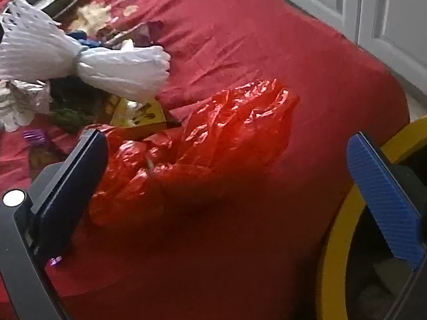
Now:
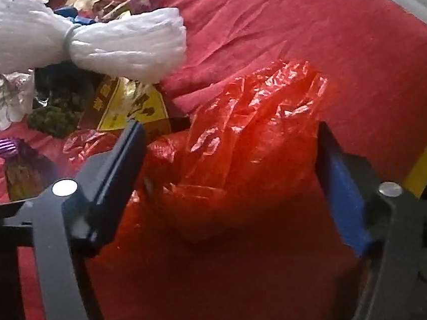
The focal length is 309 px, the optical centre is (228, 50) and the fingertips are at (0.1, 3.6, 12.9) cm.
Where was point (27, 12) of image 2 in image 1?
[44, 34]
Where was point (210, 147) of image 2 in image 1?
[200, 138]
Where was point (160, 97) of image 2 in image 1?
[159, 106]
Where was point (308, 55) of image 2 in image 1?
[276, 78]
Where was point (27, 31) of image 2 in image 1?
[43, 49]
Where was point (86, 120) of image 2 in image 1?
[100, 120]
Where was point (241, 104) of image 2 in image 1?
[224, 109]
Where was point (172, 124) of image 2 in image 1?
[168, 125]
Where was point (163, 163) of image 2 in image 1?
[162, 149]
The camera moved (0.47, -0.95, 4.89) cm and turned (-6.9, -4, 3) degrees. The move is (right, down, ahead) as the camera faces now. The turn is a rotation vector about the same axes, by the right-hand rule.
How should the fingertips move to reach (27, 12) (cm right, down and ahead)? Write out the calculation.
In image 1: (44, 34)
Lens distortion: too large to triangulate
Estimated depth: about 15.7 cm
Right of the camera: about -12.1 cm
Down from the camera: about -2.3 cm
Offset = (right, down, depth) - fingertips = (-12.1, -2.3, 15.7) - (0.1, 3.6, 12.9) = (-12.2, -5.9, 2.8) cm
Between the fingers? no
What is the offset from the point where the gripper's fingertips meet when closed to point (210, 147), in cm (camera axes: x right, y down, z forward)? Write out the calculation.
In image 1: (200, 138)
Lens distortion: small
Without the rotation = (200, 138) rotated by (6.9, 4, -3) degrees = (226, 99)
Parallax in y = 99 - 147 = -48 px
Pixels from centre = 99 - 50 = 49 px
Depth = (focal length * move down - pixels from centre * move ahead) / parallax = (309 * (-0.95) - 49 * 4.89) / (-48) = (-293.55 - 239.61) / (-48) = -533.16 / (-48) = 11.1 cm
Right of the camera = (x - centre x) * depth / focal length = (210 - 228) * 11.1 / 309 = -0.6 cm
Down from the camera = (y - centre y) * depth / focal length = (147 - 50) * 11.1 / 309 = 3.5 cm
Offset = (right, down, depth) - fingertips = (-0.6, 3.5, 11.1) - (0.1, 3.6, 12.9) = (-0.7, -0.1, -1.8) cm
Between the fingers? yes
